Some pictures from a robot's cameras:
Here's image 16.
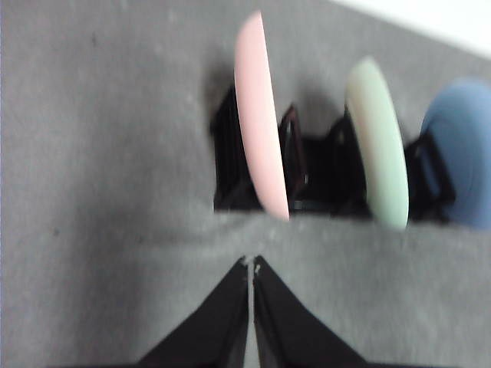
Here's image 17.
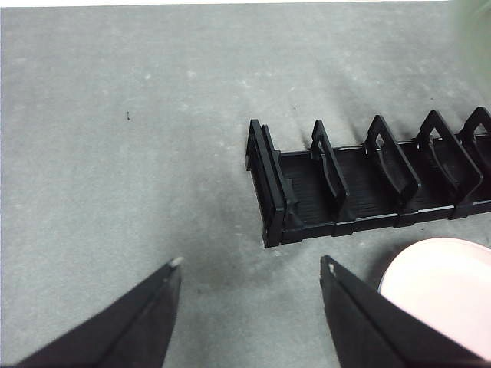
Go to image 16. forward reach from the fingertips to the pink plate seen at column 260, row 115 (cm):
16.7
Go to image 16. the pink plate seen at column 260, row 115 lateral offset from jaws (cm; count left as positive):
-0.6
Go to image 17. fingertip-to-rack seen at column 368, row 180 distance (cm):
34.7
